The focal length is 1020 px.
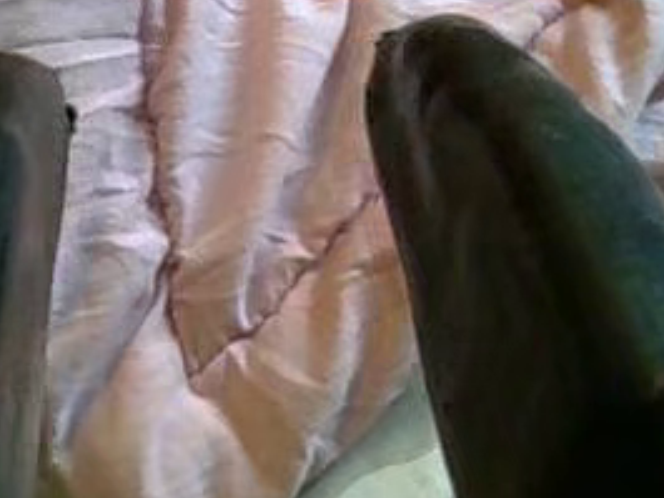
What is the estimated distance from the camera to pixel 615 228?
66 millimetres

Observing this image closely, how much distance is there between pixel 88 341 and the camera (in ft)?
0.850

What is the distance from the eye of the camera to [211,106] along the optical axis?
0.927ft

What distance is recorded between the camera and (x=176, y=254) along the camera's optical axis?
0.274 metres

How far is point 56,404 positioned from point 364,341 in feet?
0.279

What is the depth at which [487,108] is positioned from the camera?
0.077 m

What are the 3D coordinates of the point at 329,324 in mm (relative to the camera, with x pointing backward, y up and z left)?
(-281, -21, 2)

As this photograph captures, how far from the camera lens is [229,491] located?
0.893 feet

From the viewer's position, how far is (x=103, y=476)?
263mm

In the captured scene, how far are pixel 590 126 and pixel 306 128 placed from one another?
0.723ft

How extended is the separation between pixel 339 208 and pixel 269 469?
7.5cm

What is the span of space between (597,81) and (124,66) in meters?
0.133

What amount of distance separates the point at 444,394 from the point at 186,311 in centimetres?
19.6

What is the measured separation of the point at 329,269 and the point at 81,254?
70mm

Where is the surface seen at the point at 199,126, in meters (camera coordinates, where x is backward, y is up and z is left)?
(-0.279, 0.034, 0.038)

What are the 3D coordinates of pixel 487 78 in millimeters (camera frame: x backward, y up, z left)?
(-80, 13, -12)

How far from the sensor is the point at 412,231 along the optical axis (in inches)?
3.60

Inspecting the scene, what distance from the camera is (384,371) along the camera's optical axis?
0.284m
